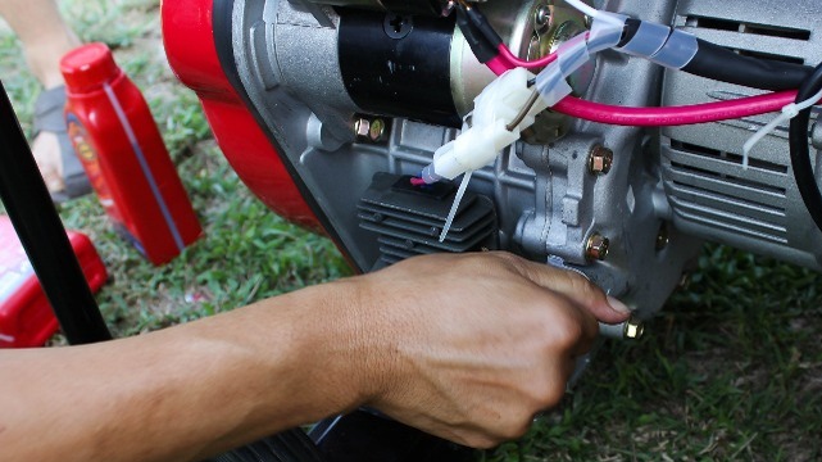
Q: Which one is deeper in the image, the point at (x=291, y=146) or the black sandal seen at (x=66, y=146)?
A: the black sandal seen at (x=66, y=146)
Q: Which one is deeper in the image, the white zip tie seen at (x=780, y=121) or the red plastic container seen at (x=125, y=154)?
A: the red plastic container
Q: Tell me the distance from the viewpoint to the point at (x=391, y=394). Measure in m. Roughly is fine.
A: approx. 0.85 metres
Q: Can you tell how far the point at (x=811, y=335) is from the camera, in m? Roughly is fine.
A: approx. 1.22 metres
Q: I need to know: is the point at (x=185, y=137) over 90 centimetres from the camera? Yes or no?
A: yes
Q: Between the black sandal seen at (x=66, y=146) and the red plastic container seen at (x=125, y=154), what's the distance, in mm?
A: approx. 244 millimetres
